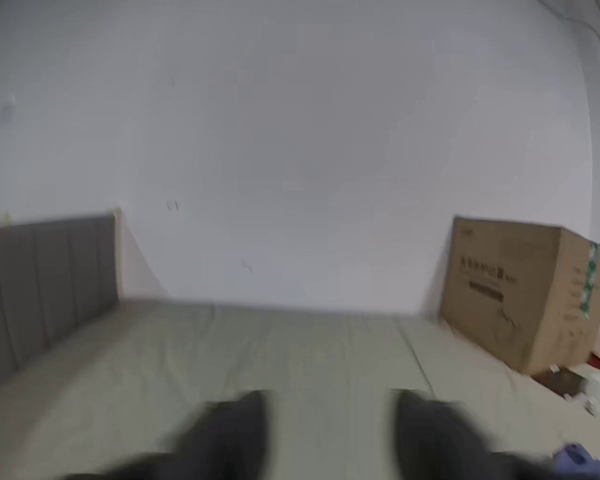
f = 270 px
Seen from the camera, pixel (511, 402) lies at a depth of 17.6 in.
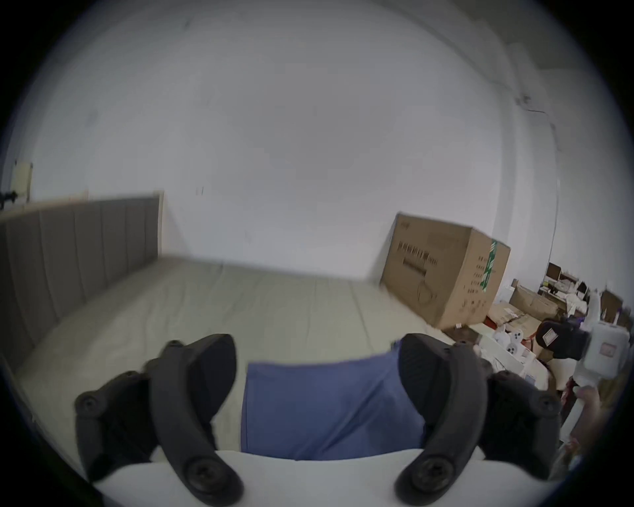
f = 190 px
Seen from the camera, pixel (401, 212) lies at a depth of 47.0 in.
